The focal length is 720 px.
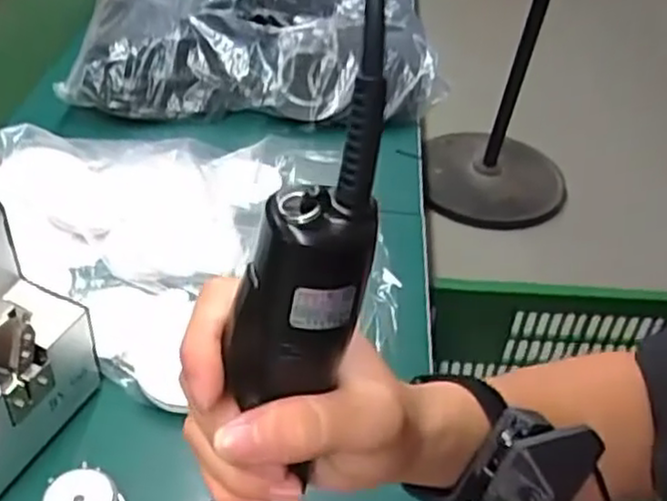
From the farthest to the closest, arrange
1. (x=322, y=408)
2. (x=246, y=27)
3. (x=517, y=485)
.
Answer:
(x=246, y=27) > (x=517, y=485) > (x=322, y=408)

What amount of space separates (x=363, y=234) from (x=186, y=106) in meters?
0.575

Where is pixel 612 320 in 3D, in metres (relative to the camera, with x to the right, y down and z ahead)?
(0.419, 0.105, 1.136)

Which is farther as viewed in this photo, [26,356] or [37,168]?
[37,168]

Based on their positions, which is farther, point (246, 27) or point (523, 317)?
point (523, 317)

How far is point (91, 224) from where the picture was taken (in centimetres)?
59.1

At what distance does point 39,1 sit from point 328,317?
3.482 ft

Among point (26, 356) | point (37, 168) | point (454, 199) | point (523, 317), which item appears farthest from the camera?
point (454, 199)

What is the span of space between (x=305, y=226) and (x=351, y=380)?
73 millimetres

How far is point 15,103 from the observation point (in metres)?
1.206

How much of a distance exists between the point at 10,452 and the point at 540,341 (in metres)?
0.890

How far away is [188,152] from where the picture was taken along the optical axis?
0.652 metres

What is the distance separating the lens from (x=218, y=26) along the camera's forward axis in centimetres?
78.0

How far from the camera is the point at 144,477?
442 mm

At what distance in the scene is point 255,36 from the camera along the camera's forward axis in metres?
0.779

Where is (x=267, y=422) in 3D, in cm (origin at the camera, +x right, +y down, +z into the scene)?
(-2.3, 5.8, 24.3)

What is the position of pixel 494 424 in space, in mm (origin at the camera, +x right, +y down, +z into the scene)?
(74, 80, 342)

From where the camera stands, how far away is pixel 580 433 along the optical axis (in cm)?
35.6

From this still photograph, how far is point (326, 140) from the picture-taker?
2.516 feet

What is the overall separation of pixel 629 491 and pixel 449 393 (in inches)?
6.31

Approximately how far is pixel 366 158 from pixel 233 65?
1.886ft

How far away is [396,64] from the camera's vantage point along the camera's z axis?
79.9 centimetres

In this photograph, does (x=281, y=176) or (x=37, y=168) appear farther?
(x=281, y=176)
